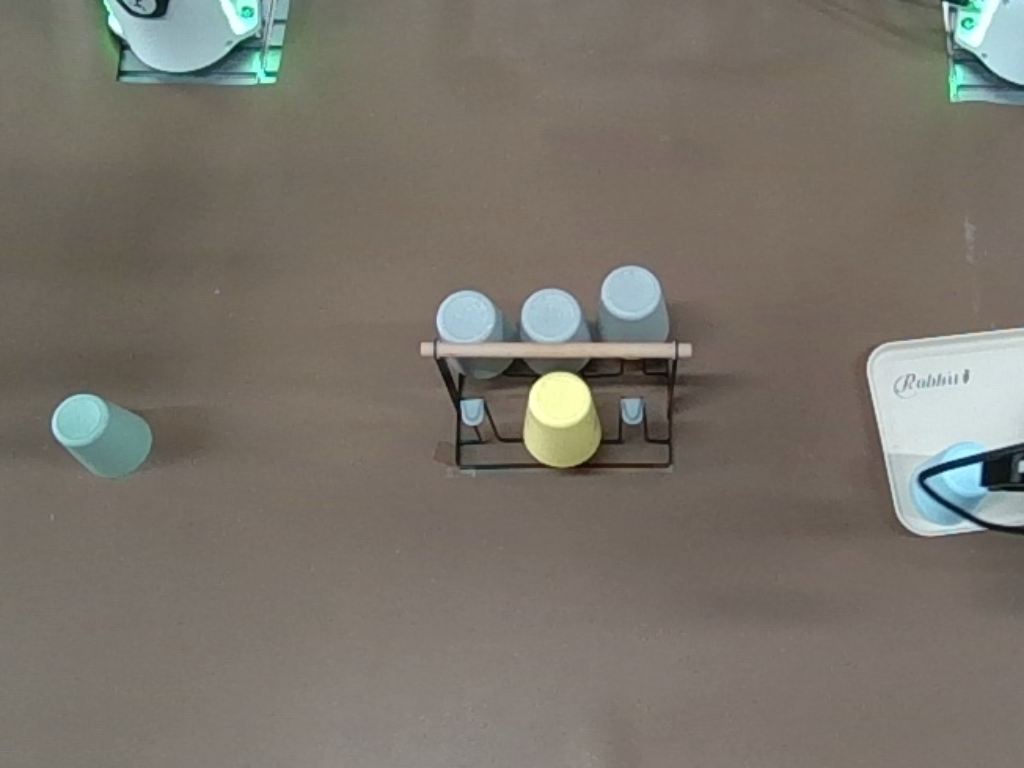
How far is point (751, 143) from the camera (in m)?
1.236
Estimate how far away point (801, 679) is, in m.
1.034
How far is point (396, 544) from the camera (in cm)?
107.9
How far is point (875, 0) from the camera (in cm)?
130.3
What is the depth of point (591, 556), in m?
1.076
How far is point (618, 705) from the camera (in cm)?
102.6
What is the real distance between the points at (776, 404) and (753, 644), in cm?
26.4
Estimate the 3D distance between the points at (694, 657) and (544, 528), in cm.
20.6
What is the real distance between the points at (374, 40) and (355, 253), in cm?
30.1
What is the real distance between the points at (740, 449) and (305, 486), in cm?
47.1
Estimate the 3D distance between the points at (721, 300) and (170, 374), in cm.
62.6
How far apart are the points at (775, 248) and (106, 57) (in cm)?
86.5
